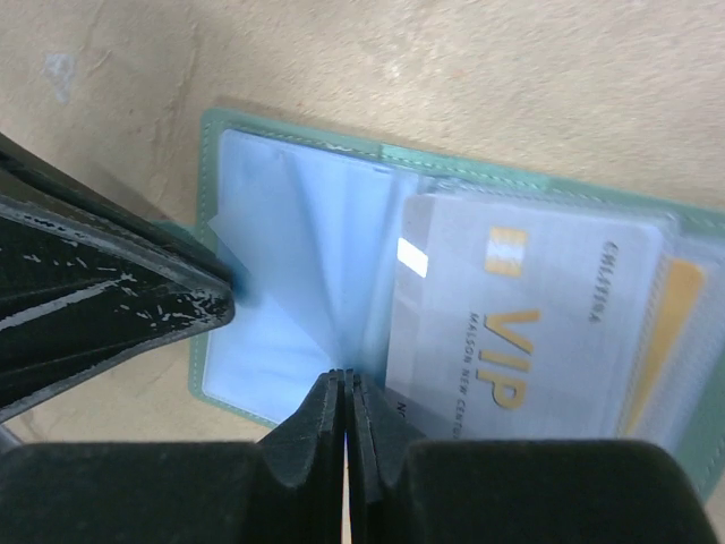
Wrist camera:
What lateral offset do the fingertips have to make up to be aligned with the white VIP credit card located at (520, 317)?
right 42 mm
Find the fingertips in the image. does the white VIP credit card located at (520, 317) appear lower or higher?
higher
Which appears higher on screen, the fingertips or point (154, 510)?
the fingertips
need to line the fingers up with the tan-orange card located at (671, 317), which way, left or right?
right
